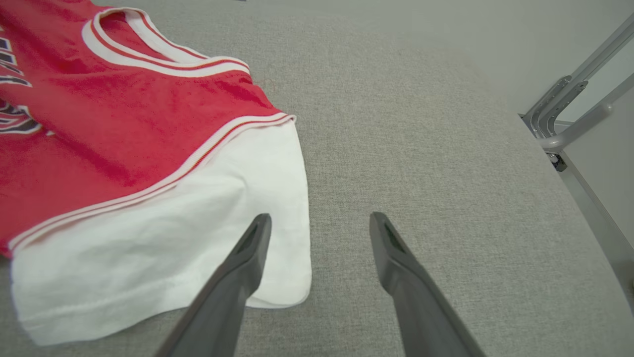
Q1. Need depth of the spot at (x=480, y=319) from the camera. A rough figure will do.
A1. The spot at (x=480, y=319) appears at a camera distance of 15 centimeters.

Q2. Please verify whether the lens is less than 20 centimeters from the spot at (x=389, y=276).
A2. yes

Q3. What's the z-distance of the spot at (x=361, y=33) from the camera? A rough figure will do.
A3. The spot at (x=361, y=33) sits 31 centimeters from the camera.

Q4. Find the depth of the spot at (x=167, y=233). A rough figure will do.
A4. Along the camera's viewing axis, the spot at (x=167, y=233) is 11 centimeters out.

